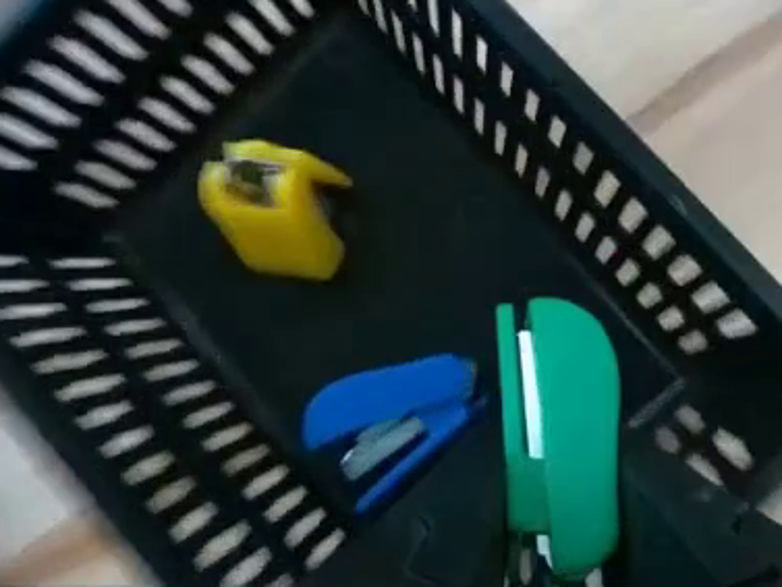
camera-nearest of the blue stapler at column 386, row 422 and the green stapler at column 561, row 442: The green stapler.
the green stapler at column 561, row 442 length estimate: 4.0 centimeters.
required jaw opening for the green stapler at column 561, row 442: 1.6 centimeters.
the black basket camera distance: 15.8 centimeters.
